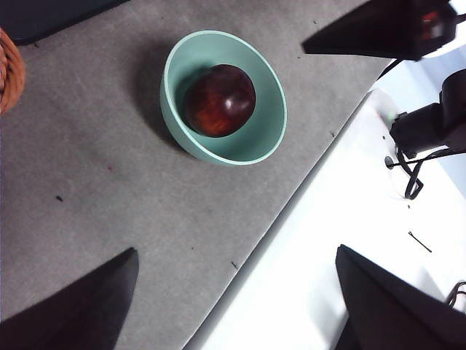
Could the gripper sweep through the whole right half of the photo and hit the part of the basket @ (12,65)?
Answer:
no
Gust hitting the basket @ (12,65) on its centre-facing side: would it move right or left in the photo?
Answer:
left
